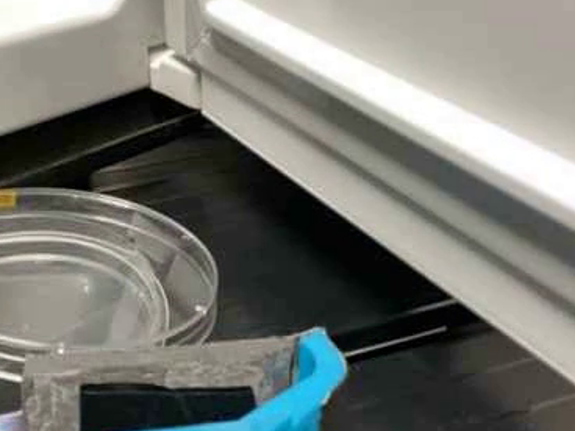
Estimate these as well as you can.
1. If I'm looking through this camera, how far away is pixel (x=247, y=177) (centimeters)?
31.7
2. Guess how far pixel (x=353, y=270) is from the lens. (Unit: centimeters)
26.2
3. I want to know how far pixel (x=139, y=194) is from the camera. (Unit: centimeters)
30.5
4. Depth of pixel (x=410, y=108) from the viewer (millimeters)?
174
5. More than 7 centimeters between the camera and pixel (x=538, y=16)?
Yes
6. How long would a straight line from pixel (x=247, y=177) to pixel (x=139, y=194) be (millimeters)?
49
